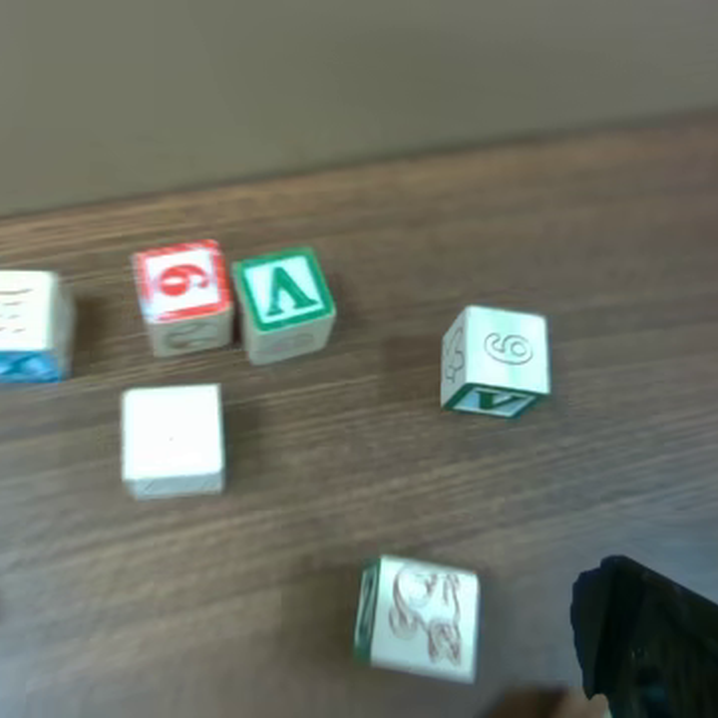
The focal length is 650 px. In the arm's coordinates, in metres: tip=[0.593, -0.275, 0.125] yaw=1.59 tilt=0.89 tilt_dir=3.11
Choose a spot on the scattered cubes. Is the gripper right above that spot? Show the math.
Scattered cubes: pixel (178, 437)
Spot straight below the gripper: (250, 629)
Offset right in the image ≈ -0.026 m
Offset up in the image ≈ 0.057 m
Image right, in the arm's axes = (cos(yaw), sin(yaw)) = (cos(1.59), sin(1.59)) = (-0.019, 1.000)
Image up, in the arm's axes = (-sin(yaw), cos(yaw)) = (-1.000, -0.019)
Move = offset right * image right + offset up * image up = -0.026 * (-0.019, 1.000) + 0.057 * (-1.000, -0.019) = (-0.057, -0.027) m
Target = tip + move = (0.593, -0.275) + (-0.057, -0.027) = (0.536, -0.302) m
Distance to move = sqrt((-0.057)^2 + (-0.027)^2) = 0.063 m
Lined up (within 0.02 m)? 0.063 >= 0.02, so no
